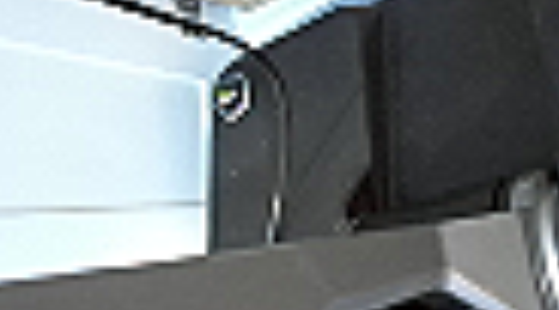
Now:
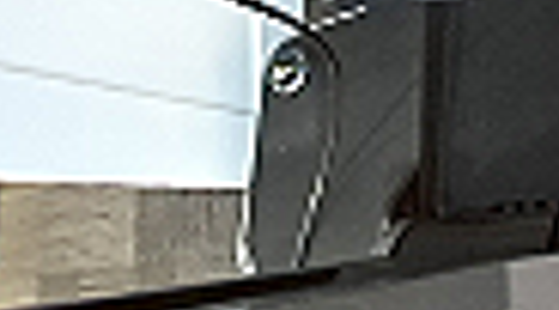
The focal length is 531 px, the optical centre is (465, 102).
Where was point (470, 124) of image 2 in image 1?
[416, 120]
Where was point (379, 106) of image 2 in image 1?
[325, 115]
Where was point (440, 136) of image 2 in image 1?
[388, 136]
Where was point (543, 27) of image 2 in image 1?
[473, 18]
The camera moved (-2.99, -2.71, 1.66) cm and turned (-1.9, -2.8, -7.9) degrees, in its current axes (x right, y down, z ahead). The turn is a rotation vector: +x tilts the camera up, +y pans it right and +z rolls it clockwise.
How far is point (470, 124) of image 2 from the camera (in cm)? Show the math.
In image 1: (416, 120)
Lens distortion: small
Without the rotation = (416, 120) rotated by (1.9, 2.8, 7.9) degrees = (441, 97)
Shift in x = 441 - 470 = -29 px
Pixels from centre = 441 - 465 = -24 px
Depth = (focal length * move right - pixels from centre * move ahead) / shift = (531 * (-2.99) - (-24) * 1.66) / (-29) = (-1587.69 - (-39.84)) / (-29) = -1547.85 / (-29) = 53.4 cm
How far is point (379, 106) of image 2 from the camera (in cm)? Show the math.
In image 1: (325, 115)
Lens distortion: small
Without the rotation = (325, 115) rotated by (1.9, 2.8, 7.9) degrees = (353, 80)
Shift in x = 353 - 379 = -26 px
Pixels from centre = 353 - 465 = -112 px
Depth = (focal length * move right - pixels from centre * move ahead) / shift = (531 * (-2.99) - (-112) * 1.66) / (-26) = (-1587.69 - (-185.92)) / (-26) = -1401.77 / (-26) = 53.9 cm
